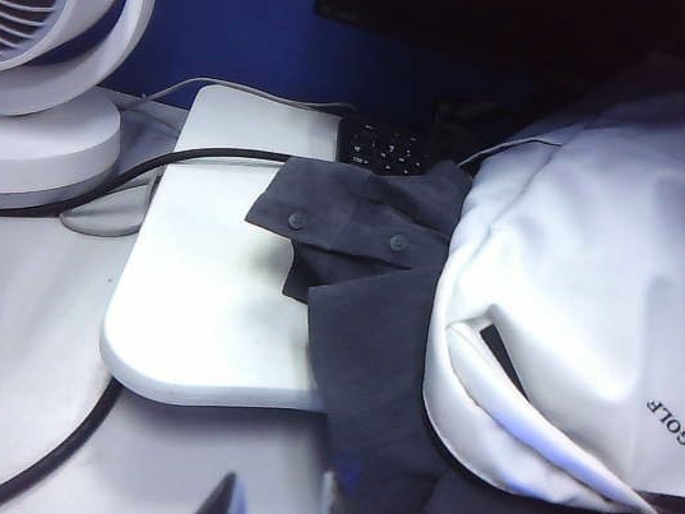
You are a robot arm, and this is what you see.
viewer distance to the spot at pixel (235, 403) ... 33 centimeters
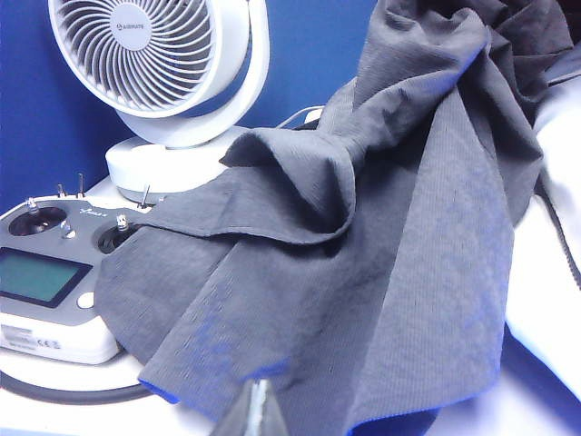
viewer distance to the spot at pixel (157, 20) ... 43 centimeters
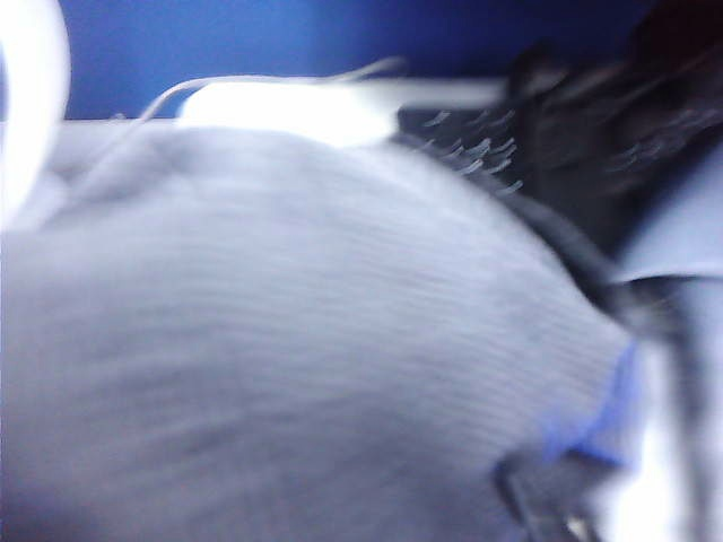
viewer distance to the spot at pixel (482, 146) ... 36 centimeters
